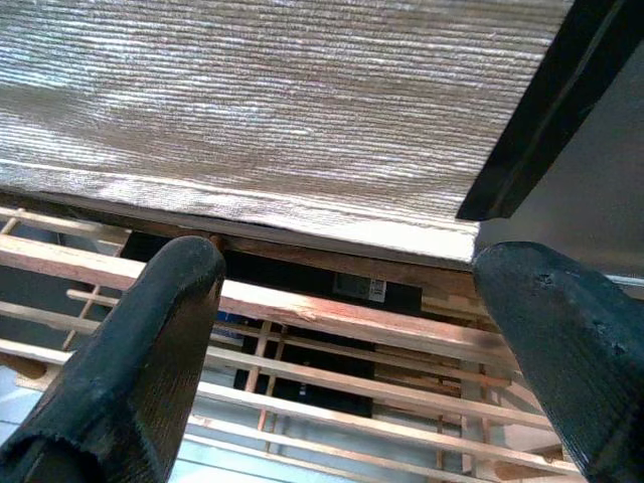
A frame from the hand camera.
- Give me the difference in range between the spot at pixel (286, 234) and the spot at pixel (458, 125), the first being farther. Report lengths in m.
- Roughly 0.050 metres
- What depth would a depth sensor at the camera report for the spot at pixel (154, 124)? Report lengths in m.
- Roughly 0.115 metres
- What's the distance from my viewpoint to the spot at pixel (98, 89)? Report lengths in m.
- Roughly 0.109 metres
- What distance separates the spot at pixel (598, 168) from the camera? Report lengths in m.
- Roughly 0.099 metres
